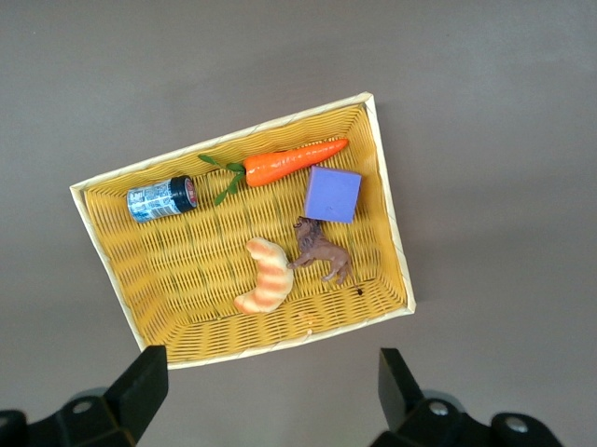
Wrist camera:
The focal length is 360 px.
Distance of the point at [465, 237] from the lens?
0.521 m.
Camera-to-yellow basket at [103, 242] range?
The camera is 0.470 m from the yellow basket at [103, 242].
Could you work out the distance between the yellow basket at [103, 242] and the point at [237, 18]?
They're about 0.339 m apart.
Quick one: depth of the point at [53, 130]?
Looks like 0.491 m.
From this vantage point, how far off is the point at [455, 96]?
Roughly 0.479 m.
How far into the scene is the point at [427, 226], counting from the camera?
I'd estimate 0.518 m.
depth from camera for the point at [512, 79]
About 0.474 m from the camera.
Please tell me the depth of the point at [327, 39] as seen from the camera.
It's 0.464 m away.
